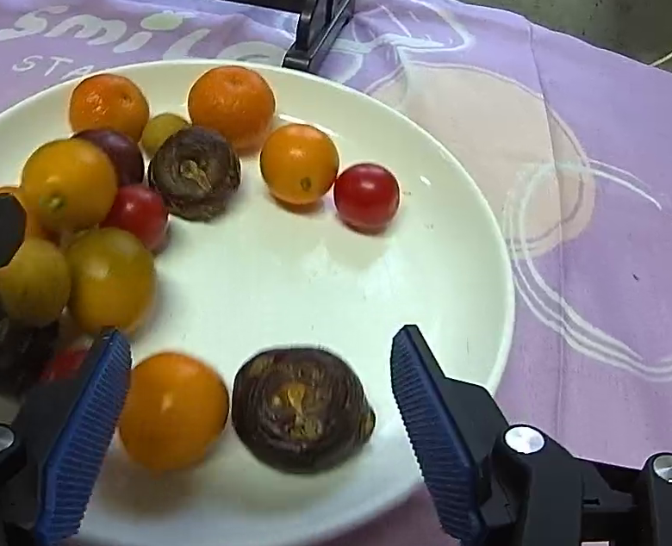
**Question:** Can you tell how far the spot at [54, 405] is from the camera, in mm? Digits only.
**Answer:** 82

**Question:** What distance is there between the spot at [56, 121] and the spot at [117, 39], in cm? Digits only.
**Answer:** 12.8

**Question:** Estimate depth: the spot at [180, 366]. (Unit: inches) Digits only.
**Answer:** 6.1

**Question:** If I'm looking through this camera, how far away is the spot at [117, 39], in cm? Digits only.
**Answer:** 33.4

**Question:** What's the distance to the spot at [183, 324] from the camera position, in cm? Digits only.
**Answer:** 20.6

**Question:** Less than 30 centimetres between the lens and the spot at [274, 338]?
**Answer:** Yes

